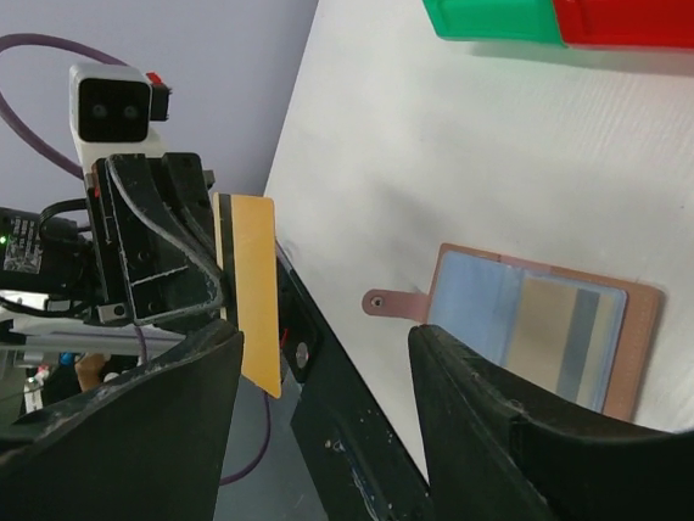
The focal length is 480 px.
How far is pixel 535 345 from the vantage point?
0.269m

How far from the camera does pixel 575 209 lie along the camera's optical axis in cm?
26.4

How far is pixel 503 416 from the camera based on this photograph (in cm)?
7.3

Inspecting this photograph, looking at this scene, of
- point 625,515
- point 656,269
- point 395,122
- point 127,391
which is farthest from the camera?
point 395,122

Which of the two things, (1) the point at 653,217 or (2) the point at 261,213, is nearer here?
(2) the point at 261,213

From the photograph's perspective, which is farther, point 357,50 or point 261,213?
point 357,50

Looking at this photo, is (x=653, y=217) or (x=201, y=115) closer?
(x=653, y=217)

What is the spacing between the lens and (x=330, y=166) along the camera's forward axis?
1.799 ft

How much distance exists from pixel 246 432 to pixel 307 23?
24.02 inches

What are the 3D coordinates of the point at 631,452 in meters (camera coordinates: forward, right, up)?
(0.044, 0.026, -0.017)

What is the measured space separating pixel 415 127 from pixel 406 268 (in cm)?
12.1

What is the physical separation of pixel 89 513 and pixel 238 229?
16.0 centimetres

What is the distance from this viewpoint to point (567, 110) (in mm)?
277

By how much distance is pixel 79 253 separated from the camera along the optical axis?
1.049 ft

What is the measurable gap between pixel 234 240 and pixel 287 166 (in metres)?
0.476

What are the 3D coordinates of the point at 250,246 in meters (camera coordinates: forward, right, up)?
(0.204, -0.042, 0.006)

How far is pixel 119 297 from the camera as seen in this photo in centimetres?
27.6

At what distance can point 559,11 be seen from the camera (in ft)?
0.777

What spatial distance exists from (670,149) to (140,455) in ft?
0.828

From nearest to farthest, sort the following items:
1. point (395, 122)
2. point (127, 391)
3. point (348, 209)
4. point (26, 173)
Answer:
point (127, 391), point (395, 122), point (348, 209), point (26, 173)

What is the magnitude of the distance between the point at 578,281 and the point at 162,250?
225mm

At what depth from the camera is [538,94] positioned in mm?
298

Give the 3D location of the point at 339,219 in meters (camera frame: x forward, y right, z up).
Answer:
(0.512, -0.009, 0.043)
